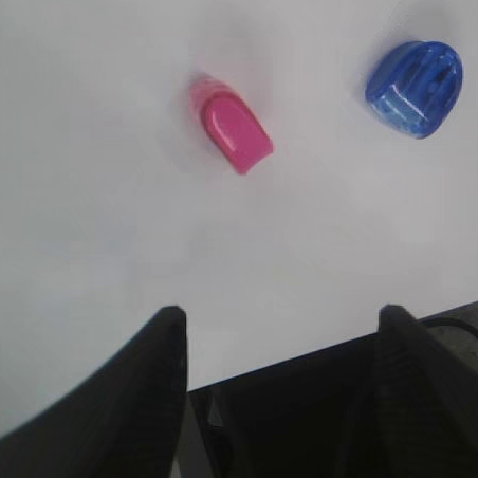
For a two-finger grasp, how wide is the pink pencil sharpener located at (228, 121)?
The real width of the pink pencil sharpener located at (228, 121) is roughly 1.8 centimetres.
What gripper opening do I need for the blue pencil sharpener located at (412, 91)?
The blue pencil sharpener located at (412, 91) is roughly 3.8 centimetres across.
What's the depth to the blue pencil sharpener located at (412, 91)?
From the lens, the blue pencil sharpener located at (412, 91) is about 23.1 centimetres away.
